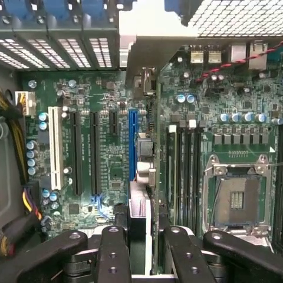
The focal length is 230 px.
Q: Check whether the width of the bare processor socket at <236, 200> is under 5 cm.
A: no
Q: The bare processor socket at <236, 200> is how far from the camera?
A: 25.9 cm, roughly.
